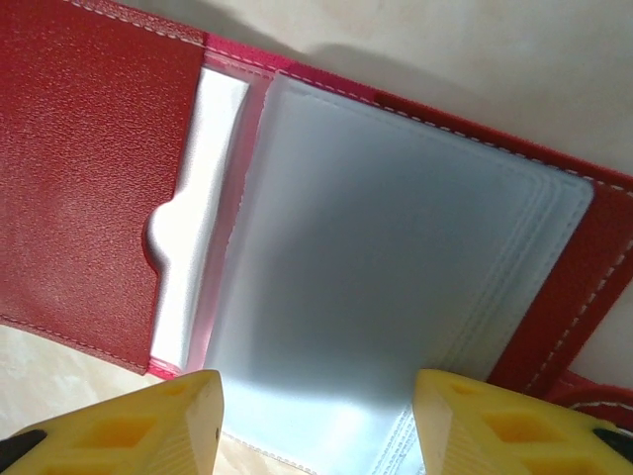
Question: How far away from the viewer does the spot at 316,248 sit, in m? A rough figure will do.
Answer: About 0.09 metres.

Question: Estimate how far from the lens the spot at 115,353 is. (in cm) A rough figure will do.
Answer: About 13 centimetres.

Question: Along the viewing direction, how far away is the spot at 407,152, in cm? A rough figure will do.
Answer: About 8 centimetres.

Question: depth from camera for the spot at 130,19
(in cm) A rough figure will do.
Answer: About 9 centimetres.

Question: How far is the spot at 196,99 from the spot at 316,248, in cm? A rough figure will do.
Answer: About 5 centimetres.

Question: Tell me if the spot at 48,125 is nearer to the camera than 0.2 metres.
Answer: Yes.

